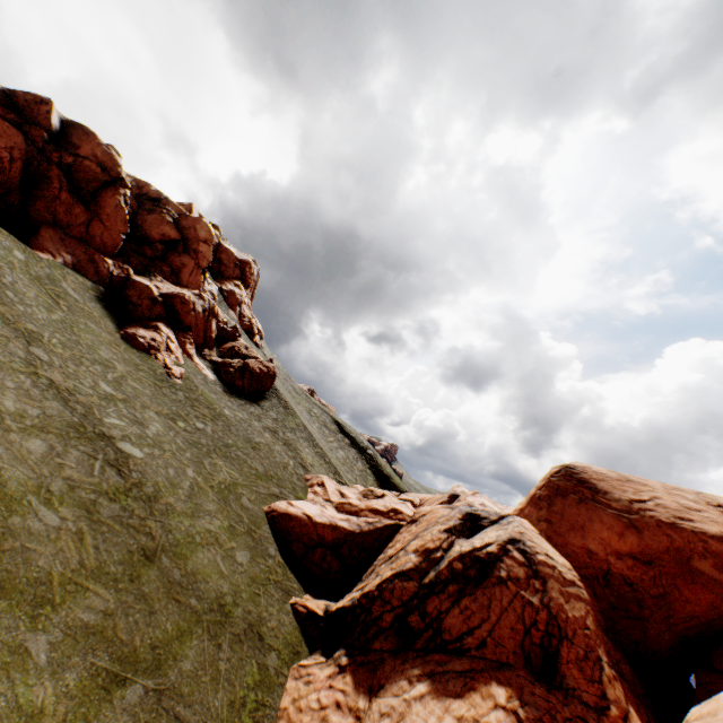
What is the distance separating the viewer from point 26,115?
30.0 m

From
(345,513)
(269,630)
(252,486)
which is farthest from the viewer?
(345,513)

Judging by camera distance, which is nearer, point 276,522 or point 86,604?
point 86,604

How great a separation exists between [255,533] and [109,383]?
13336mm

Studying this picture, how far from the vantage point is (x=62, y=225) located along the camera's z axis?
100ft

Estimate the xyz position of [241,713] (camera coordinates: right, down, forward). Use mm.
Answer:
(-4597, 13446, 13812)

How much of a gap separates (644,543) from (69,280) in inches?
1616

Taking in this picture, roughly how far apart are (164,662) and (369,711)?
8.14 meters

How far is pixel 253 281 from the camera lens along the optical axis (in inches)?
2744

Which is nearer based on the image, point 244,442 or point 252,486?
point 252,486

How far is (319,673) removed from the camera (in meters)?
16.3

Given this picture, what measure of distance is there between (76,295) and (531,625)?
117 ft

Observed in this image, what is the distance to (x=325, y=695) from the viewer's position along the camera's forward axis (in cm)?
1512

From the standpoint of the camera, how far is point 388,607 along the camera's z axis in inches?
695

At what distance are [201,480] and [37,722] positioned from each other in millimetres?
13861

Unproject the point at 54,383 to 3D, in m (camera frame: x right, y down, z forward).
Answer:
(-15.86, 1.14, 18.69)

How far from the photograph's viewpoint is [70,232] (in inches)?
1223

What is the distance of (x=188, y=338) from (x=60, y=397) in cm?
1951

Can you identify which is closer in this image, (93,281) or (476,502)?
(476,502)

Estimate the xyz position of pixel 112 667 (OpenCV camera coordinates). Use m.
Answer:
(-8.20, 10.06, 11.90)

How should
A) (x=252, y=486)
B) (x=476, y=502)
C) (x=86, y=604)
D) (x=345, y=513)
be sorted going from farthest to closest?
1. (x=345, y=513)
2. (x=252, y=486)
3. (x=476, y=502)
4. (x=86, y=604)

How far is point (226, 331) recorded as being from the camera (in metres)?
47.8

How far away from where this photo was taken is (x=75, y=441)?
1716 centimetres
